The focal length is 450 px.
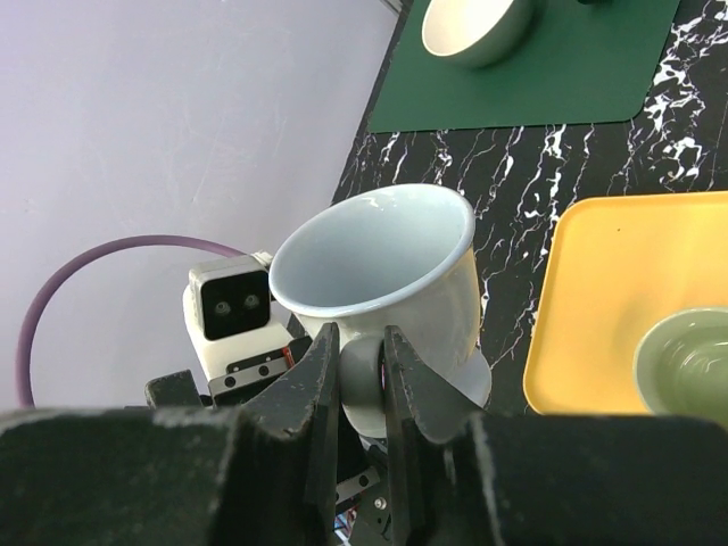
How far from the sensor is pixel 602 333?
41.1cm

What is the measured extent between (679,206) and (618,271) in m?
0.075

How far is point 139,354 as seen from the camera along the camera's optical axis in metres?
0.693

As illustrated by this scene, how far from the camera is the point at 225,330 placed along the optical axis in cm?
26.4

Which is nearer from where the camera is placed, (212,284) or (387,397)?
(387,397)

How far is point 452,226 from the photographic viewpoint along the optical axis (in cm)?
17.5

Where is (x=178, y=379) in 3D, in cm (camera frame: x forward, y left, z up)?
(22.3, 9.6, -5.1)

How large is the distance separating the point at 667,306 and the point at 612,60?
0.278 meters

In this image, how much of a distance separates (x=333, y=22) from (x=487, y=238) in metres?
0.510

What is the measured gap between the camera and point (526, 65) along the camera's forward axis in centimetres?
56.2

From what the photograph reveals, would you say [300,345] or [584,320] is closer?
[300,345]

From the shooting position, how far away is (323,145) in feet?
2.665

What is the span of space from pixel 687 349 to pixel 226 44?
2.319 ft

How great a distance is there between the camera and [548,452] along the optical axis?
32 mm

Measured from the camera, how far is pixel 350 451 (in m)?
0.269

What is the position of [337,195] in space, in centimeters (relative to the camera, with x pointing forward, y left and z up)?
(79.7, 5.6, 14.8)

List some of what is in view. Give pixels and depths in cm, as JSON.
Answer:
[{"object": "mug", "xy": [387, 256], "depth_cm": 19.9}]

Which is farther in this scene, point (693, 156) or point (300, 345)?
point (693, 156)
